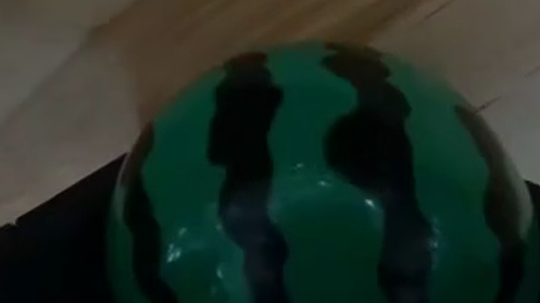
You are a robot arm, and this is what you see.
Are my fingertips within 3 cm of the dark green striped ball seen at <327, 235>? (yes/no) -> no
